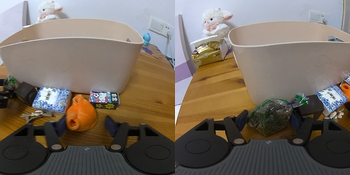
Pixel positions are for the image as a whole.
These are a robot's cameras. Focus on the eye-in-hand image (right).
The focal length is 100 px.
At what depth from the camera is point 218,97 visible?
211mm

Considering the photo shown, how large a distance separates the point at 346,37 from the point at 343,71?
13.0 cm

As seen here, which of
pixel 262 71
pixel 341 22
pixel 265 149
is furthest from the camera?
pixel 341 22

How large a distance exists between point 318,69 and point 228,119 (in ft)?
0.412

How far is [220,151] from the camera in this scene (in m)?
0.048

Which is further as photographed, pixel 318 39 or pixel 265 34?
pixel 318 39

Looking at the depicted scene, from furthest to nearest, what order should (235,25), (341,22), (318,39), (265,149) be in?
(341,22)
(235,25)
(318,39)
(265,149)

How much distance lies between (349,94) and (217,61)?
41.5 centimetres

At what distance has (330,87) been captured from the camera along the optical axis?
0.536 feet

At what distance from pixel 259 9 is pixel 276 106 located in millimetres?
540

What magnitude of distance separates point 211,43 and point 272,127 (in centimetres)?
36.2

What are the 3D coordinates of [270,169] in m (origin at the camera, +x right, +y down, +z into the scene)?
(0.003, 0.040, 0.037)

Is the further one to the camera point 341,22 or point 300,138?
point 341,22

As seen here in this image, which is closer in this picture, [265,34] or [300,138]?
[300,138]

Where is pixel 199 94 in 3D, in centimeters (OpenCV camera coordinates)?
(-16.3, 1.8, 22.4)

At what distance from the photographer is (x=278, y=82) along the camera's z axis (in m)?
0.120

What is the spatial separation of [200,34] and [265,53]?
55.6cm

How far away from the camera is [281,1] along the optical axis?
407 millimetres

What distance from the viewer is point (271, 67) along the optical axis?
0.102m

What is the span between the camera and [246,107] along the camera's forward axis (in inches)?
7.21

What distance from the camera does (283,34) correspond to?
10.38 inches

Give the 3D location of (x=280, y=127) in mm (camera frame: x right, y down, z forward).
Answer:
(24, 54, 125)

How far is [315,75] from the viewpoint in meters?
0.127
